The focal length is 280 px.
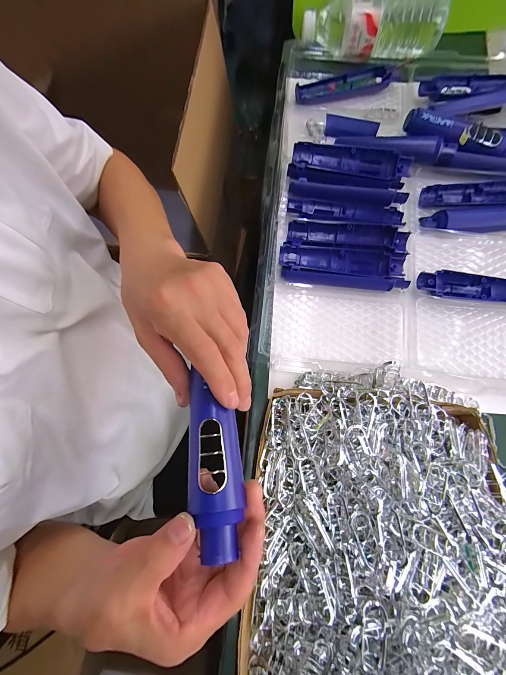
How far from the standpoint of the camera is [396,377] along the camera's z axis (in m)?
0.330

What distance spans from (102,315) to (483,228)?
1.732ft

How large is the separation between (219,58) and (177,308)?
0.644m

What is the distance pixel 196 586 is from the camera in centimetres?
16.8

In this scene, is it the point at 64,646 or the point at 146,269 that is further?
the point at 64,646

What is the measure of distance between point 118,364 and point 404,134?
0.525 m

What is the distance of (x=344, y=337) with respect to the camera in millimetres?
384

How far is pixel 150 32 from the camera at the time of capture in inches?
21.81

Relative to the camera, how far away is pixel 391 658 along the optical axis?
21.0 centimetres

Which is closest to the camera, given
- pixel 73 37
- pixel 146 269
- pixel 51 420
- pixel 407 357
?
pixel 146 269

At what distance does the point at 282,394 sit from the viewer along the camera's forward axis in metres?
0.322

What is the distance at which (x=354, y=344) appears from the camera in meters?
0.379

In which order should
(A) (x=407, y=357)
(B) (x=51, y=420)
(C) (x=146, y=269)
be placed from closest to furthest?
1. (C) (x=146, y=269)
2. (B) (x=51, y=420)
3. (A) (x=407, y=357)

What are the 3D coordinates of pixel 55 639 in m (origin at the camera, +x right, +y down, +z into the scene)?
(-0.341, 0.526, 0.420)

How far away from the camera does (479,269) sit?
0.402m

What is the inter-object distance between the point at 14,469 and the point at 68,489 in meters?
0.071

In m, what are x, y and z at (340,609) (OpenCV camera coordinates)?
(0.085, 0.267, 0.235)

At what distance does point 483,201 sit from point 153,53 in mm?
614

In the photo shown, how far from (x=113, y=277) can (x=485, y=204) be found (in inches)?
21.22

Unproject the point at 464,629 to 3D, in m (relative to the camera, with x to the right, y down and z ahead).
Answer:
(0.187, 0.259, 0.208)

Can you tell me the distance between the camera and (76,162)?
0.320 meters

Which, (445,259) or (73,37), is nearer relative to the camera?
(445,259)

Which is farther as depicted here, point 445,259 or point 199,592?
point 445,259
